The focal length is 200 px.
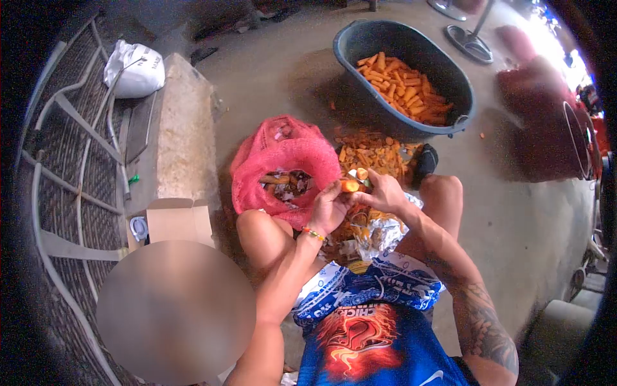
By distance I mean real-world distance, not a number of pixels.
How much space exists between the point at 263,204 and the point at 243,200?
0.08 meters

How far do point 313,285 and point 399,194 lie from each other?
30.8 centimetres

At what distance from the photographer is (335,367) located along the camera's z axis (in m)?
0.22

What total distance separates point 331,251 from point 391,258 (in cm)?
36.8

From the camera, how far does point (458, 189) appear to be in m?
0.39

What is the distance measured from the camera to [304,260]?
434 mm

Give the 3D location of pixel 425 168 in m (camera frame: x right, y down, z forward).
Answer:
(0.538, -0.169, 0.854)

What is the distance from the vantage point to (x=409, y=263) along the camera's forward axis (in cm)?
45.0

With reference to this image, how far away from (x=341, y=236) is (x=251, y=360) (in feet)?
2.09

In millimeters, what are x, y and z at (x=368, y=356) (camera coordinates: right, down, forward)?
(89, 259, 247)

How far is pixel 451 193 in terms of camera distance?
1.320 ft

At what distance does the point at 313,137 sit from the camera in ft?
2.40

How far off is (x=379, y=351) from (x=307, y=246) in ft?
0.91

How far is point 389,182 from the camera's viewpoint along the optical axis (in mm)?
452

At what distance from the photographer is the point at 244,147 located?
0.74 meters

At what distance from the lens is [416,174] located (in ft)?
2.84

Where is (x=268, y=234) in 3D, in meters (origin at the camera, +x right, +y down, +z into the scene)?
(-0.114, 0.078, 0.466)

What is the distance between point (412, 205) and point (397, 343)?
306mm
